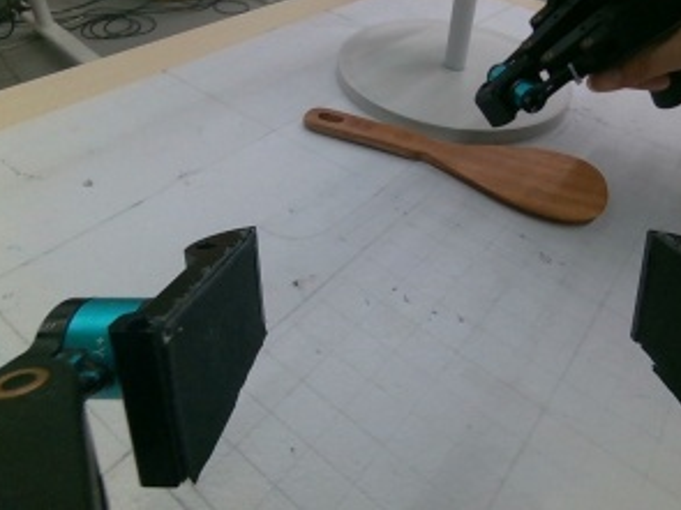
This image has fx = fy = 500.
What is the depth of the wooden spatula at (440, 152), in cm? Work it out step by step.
True size ≈ 21.8 cm
Opposite edges: (308, 115), (605, 200)
Size in pixels = √((605 − 308)² + (200 − 115)²) = 309 px
Depth = focal length × true size ÷ size in pixels = 500 × 21.8 ÷ 309 = 35.3 cm
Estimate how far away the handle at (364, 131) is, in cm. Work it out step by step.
True size ≈ 10.0 cm
Opposite edges: (305, 114), (434, 151)
Size in pixels = √((434 − 305)² + (151 − 114)²) = 134 px
Depth = focal length × true size ÷ size in pixels = 500 × 10.0 ÷ 134 = 37.3 cm
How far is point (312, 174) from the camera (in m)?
0.335
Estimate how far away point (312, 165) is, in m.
0.342
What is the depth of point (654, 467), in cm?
21.1
